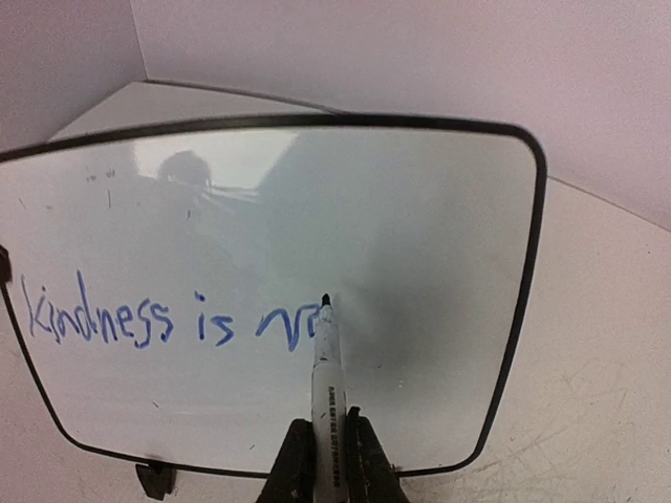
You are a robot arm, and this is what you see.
From the camera's viewpoint, is the spot at pixel (77, 70) closer in than the marker seen at (322, 367)?
no
From the camera's viewpoint, is the spot at pixel (456, 95) closer in than the spot at pixel (206, 200)?
no
From the camera's viewpoint, is the spot at pixel (213, 238) closer in than the spot at pixel (623, 384)?
yes
